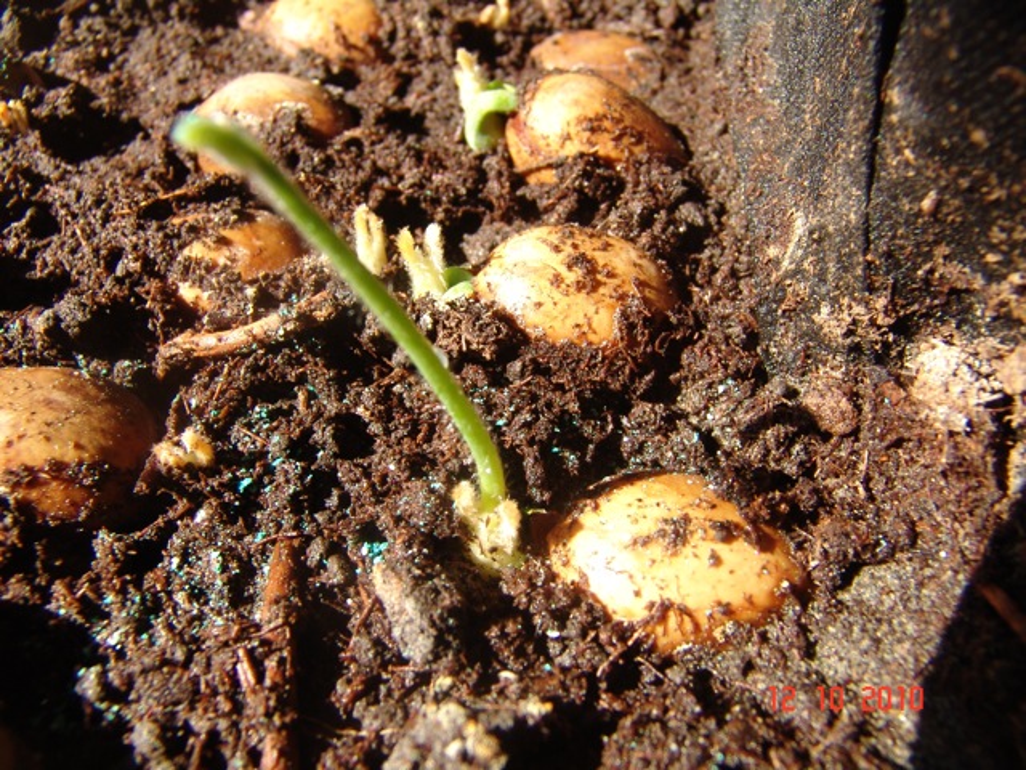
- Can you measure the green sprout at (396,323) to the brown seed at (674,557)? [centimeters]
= 4.6
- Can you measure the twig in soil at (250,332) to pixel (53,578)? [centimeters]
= 4.2
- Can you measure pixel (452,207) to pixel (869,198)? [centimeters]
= 7.1
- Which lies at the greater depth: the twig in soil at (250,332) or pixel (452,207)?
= pixel (452,207)
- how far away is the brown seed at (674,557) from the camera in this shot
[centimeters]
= 11.4
